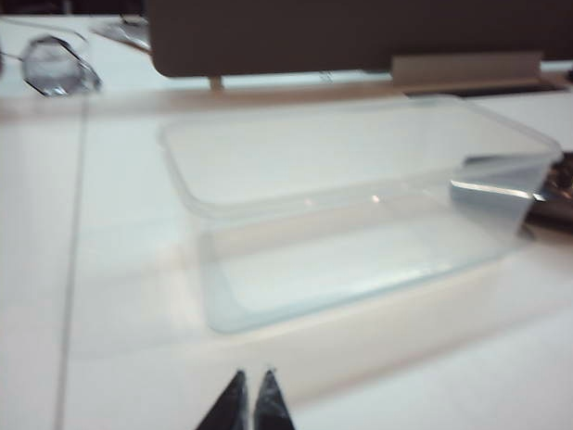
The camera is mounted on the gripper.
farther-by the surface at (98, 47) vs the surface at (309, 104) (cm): 22.6
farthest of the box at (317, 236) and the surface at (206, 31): surface at (206, 31)
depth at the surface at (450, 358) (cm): 27.2
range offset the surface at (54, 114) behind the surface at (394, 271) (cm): 24.9
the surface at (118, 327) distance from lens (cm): 28.1
